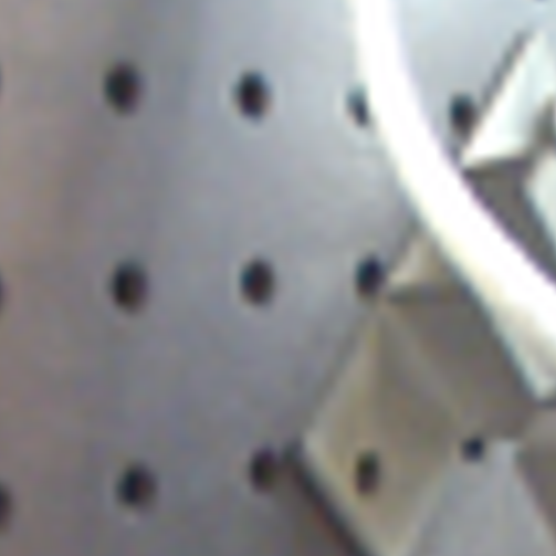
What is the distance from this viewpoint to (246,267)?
19.7 centimetres

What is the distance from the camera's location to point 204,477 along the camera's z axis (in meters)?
0.185

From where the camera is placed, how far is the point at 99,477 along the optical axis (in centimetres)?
17.4

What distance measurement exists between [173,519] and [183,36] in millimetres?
61

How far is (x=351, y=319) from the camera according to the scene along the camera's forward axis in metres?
0.203

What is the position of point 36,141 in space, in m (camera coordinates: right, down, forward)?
(-0.038, -0.016, 0.171)

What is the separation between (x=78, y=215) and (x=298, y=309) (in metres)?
0.044

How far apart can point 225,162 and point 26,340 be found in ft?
0.140

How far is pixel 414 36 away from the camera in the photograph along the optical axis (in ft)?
0.704

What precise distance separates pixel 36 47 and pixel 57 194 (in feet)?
0.059

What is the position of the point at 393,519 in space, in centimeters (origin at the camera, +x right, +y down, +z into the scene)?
(2.1, 3.4, 20.3)

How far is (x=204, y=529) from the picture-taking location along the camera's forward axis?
0.184m

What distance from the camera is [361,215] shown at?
0.205 m

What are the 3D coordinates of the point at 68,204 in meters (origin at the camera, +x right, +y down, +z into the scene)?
(-0.033, -0.009, 0.174)

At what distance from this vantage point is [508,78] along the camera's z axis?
223 millimetres

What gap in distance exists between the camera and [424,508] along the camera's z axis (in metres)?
0.207
